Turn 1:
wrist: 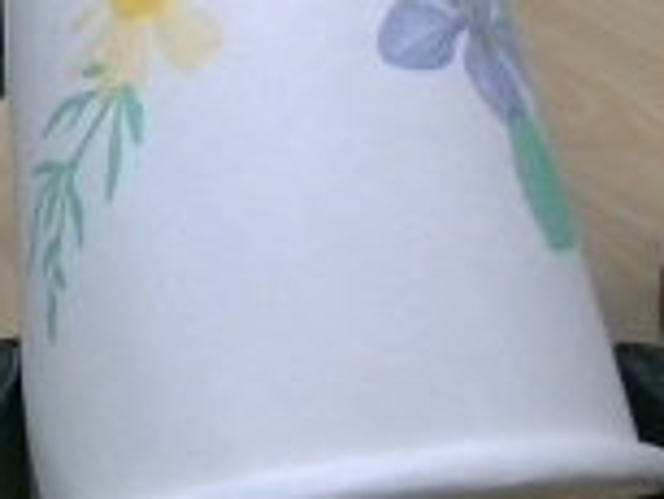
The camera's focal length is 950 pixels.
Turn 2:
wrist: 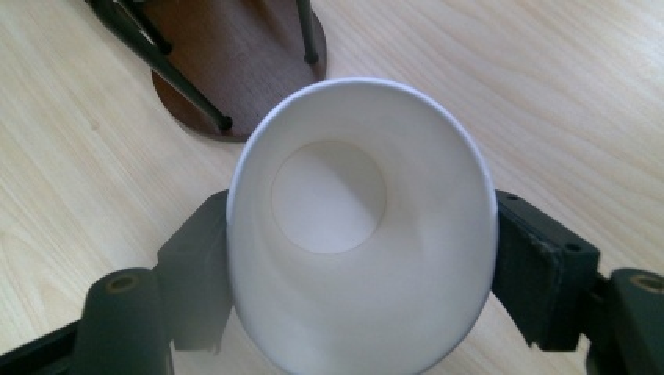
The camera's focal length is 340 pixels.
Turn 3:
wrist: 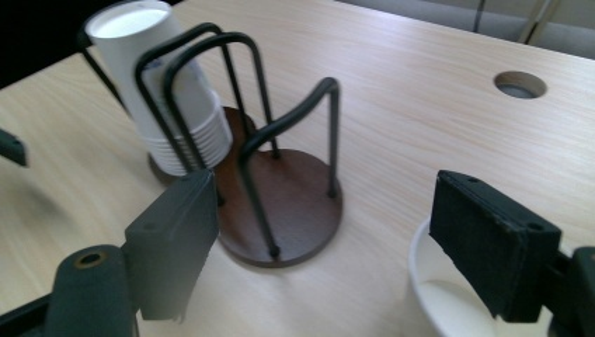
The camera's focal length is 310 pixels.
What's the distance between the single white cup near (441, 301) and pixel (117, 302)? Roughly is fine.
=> about 20 centimeters
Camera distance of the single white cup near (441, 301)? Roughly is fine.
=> about 19 centimeters
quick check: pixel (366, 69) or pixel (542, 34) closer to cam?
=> pixel (366, 69)
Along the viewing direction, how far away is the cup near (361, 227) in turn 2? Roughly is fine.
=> about 15 centimeters
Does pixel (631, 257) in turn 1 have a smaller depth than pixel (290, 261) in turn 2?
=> no
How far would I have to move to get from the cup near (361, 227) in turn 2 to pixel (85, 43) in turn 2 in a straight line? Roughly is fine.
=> about 22 centimeters
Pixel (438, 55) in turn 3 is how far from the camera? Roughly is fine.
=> about 37 centimeters
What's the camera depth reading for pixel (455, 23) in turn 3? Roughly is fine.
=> about 134 centimeters
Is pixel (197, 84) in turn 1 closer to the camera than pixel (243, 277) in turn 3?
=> yes
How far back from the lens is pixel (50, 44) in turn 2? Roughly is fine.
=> about 22 centimeters
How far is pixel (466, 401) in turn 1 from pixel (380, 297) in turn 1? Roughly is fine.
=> about 1 centimeter
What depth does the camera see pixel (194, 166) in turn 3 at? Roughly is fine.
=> about 26 centimeters
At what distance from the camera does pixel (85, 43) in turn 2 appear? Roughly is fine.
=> about 22 centimeters
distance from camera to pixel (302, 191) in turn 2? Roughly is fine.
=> about 15 centimeters
